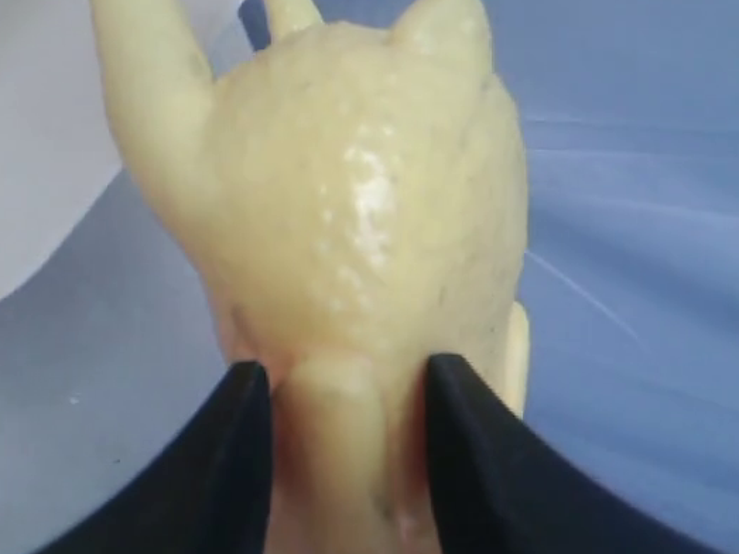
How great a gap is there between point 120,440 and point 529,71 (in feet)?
1.369

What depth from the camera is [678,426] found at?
2.422 ft

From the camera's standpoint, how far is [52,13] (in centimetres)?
35.5

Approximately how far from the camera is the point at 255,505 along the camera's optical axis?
10.5 cm

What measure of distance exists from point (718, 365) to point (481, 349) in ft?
1.972

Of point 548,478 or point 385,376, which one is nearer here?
point 548,478

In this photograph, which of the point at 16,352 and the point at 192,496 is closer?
the point at 192,496

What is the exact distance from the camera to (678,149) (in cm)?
51.5

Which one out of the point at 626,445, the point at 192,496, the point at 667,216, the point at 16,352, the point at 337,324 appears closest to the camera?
the point at 192,496

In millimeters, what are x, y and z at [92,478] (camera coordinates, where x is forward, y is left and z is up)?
(514, 201, -145)

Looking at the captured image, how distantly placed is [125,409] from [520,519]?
0.489m

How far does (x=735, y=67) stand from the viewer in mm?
451

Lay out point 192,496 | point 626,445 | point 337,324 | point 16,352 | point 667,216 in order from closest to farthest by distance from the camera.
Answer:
point 192,496
point 337,324
point 16,352
point 667,216
point 626,445

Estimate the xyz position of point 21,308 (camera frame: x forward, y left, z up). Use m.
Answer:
(0.422, 0.212, -0.019)

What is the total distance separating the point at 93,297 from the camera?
1.531ft

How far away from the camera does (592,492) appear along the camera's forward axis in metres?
0.079

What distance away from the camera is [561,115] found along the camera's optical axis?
546mm

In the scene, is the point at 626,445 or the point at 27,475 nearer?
the point at 27,475

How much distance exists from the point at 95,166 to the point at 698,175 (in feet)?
1.409

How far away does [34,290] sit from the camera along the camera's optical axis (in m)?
0.426

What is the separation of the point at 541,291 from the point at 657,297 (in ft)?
0.363

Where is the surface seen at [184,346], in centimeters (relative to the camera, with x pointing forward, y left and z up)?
(55.7, 14.8, -5.6)

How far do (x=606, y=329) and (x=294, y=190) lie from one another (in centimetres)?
64.2
